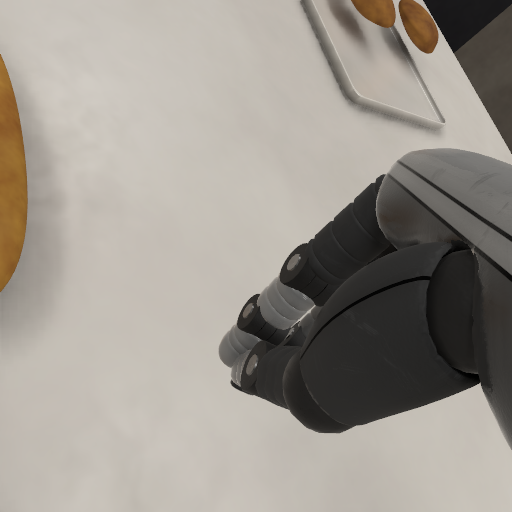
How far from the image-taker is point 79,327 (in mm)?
337

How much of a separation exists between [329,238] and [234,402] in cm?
27.2

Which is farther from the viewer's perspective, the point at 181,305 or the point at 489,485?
the point at 489,485

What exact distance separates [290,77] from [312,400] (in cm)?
64.9

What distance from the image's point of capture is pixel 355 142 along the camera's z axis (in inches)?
28.23

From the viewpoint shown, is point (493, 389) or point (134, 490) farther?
point (134, 490)

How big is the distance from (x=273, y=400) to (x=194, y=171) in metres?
0.38

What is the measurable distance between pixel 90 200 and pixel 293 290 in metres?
0.28

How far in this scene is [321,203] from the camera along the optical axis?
589mm

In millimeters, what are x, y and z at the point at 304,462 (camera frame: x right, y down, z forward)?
(41, 173, 399)

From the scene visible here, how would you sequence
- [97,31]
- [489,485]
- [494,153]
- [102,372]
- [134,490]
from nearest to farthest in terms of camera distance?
[134,490] → [102,372] → [97,31] → [489,485] → [494,153]

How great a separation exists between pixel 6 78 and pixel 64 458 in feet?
0.85

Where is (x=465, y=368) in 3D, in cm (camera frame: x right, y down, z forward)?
(3.7, 2.0, 8.3)

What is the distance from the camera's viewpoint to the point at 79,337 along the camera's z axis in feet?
1.09

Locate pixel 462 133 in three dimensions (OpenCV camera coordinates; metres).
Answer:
(0.451, -0.268, 1.037)

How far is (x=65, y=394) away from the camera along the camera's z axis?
31.1 cm

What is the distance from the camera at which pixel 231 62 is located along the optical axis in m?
0.61

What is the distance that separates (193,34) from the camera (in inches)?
23.21

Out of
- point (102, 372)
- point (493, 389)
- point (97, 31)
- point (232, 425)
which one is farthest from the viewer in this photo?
point (97, 31)

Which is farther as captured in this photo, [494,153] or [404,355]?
[494,153]

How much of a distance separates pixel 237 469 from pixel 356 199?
283 millimetres

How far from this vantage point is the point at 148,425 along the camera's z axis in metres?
0.33

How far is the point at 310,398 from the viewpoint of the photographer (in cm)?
11.0
